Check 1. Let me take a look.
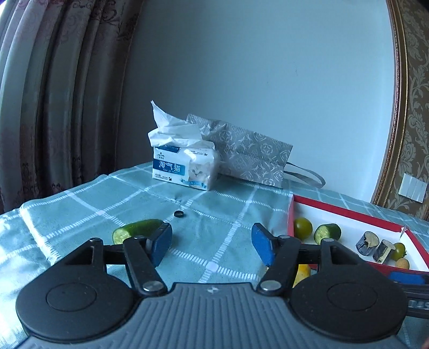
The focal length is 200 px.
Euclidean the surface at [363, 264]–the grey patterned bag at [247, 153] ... 465 mm
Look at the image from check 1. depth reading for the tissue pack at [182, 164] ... 404 mm
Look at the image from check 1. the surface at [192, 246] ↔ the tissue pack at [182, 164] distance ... 202 mm
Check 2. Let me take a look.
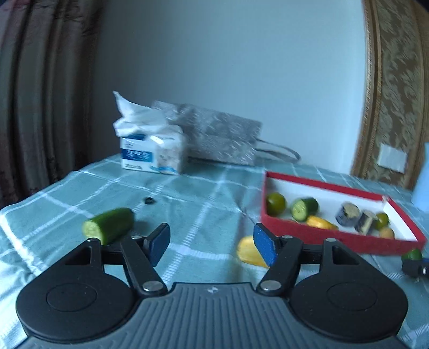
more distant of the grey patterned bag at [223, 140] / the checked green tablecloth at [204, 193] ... The grey patterned bag
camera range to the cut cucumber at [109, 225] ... 192 mm
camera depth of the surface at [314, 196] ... 377 mm
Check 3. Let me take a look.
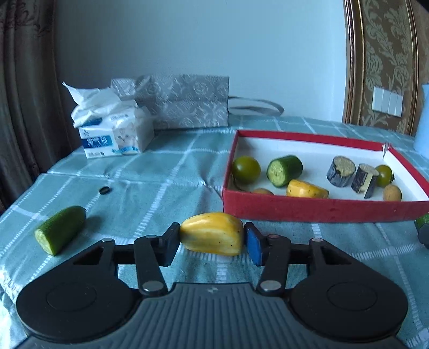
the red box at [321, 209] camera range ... 172 mm
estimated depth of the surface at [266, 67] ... 621 mm
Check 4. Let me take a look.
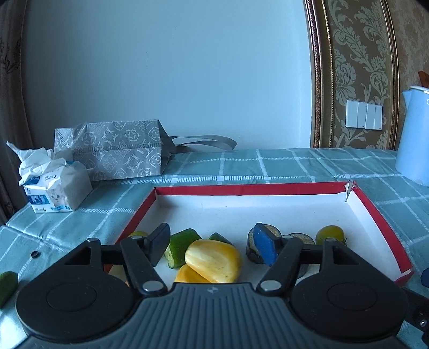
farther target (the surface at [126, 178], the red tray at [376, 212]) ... The surface at [126, 178]
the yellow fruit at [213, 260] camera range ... 154 mm
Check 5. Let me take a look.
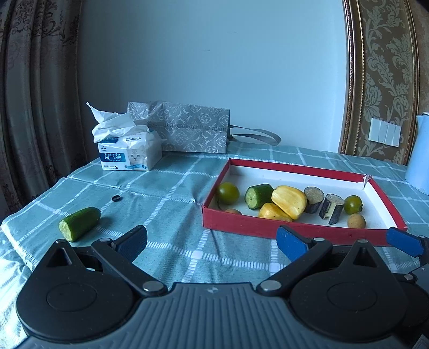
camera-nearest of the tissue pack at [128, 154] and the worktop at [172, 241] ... The worktop
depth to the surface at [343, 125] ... 605 mm
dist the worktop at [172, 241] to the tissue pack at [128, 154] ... 253 mm
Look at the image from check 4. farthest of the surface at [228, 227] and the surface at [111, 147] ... The surface at [111, 147]
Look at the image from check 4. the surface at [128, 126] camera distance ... 382 mm
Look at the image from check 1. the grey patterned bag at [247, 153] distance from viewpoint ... 513 mm
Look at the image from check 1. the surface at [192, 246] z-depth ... 241 mm
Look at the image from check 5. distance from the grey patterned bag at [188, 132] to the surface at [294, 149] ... 329 mm
